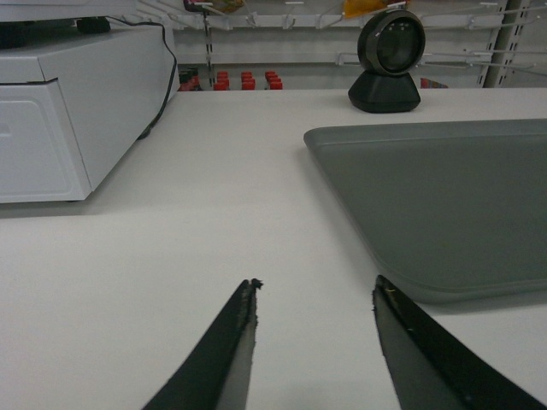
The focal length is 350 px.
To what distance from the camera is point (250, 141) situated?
425 millimetres

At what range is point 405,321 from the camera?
78 mm

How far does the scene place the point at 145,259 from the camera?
225 mm

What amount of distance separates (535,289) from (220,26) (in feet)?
3.740

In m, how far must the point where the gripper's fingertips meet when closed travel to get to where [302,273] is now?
0.113

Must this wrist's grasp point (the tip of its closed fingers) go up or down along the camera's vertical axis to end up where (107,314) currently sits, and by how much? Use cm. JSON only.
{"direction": "down", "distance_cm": 3.3}

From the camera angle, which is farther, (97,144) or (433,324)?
(97,144)

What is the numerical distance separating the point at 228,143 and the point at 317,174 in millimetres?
135

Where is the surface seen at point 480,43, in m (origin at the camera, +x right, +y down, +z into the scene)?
(0.690, -0.582, 1.185)

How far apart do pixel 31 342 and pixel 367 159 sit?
0.313 meters

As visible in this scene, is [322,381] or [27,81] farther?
[27,81]

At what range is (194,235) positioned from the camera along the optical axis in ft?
0.814

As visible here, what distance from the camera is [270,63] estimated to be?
1.166 meters

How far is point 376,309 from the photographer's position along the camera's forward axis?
3.68 inches

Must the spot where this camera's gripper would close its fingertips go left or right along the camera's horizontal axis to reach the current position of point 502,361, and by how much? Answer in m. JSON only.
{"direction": "right", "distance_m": 0.094}

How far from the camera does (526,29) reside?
1.180 m

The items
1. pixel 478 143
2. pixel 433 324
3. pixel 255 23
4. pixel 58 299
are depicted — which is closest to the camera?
pixel 433 324

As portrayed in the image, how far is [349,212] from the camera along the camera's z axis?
0.249 meters

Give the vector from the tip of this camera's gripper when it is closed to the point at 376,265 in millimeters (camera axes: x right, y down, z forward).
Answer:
(48, 10, 106)

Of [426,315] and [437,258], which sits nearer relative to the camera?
[426,315]

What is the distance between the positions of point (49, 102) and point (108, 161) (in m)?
0.085

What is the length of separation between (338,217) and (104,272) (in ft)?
0.550

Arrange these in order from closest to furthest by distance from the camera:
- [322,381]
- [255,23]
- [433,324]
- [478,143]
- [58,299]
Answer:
[433,324], [322,381], [58,299], [478,143], [255,23]

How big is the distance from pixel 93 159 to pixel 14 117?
61 millimetres

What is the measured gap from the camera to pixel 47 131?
0.232m

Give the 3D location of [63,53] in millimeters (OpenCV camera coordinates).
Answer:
(-152, -110, 238)

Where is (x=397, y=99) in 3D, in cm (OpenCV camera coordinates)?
(17.8, -17.3, 52.9)
